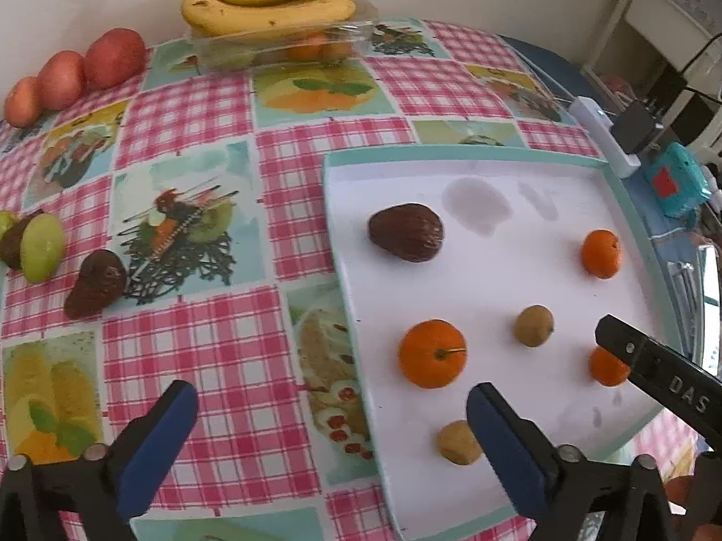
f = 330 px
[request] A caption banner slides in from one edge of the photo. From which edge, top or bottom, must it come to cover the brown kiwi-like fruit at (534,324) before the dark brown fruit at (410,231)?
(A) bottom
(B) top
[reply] (A)
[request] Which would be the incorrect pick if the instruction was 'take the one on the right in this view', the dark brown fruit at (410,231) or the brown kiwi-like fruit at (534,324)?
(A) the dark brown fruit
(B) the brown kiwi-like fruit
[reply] (A)
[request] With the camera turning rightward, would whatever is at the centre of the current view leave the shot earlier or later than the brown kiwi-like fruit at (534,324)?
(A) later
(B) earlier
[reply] (B)
